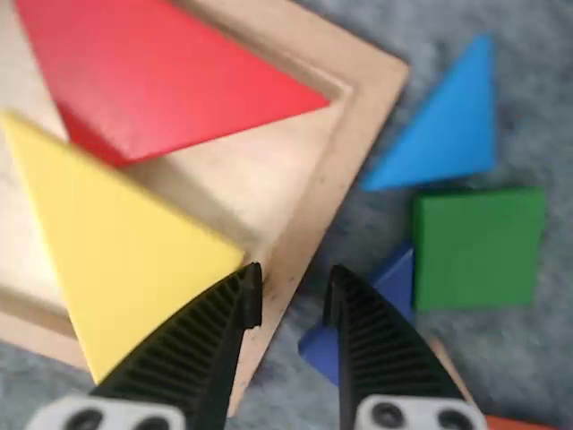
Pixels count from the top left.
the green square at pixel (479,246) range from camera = 0.115 m
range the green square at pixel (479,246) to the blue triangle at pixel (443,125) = 0.036 m
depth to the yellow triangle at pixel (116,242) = 0.112 m
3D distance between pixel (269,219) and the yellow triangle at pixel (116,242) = 0.043 m
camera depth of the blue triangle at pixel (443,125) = 0.107 m
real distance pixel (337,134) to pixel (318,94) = 0.012 m
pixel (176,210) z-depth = 0.114 m
